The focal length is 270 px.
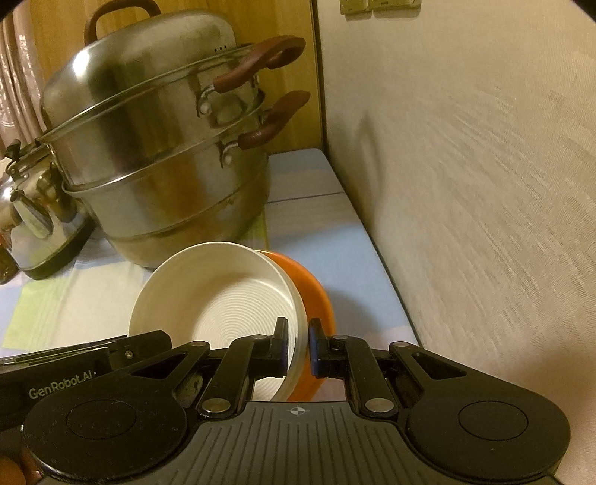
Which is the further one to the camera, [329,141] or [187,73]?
[329,141]

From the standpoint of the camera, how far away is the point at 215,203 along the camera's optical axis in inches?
10.68

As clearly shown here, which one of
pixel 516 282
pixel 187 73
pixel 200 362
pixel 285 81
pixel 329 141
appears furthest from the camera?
pixel 329 141

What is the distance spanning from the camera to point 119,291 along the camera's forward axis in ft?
1.009

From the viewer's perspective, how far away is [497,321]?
12.7 cm

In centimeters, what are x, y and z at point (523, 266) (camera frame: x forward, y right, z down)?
(10.3, 11.2, 0.5)

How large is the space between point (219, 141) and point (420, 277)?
214mm

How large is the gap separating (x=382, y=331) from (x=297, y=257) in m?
0.125

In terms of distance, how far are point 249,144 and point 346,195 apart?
196 millimetres

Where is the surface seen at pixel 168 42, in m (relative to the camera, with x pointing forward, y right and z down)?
(0.164, -0.106, -0.179)

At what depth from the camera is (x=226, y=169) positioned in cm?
25.6

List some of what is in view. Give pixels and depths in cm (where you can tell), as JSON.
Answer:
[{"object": "white plates", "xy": [223, 294], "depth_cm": 18.4}, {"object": "orange bowl", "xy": [316, 287]}]

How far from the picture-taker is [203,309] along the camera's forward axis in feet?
0.610

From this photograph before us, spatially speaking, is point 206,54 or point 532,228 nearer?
point 532,228

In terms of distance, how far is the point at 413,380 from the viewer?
66 mm

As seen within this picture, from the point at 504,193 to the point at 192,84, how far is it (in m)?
0.231

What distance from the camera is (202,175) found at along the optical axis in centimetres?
24.0

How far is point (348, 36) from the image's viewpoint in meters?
0.251
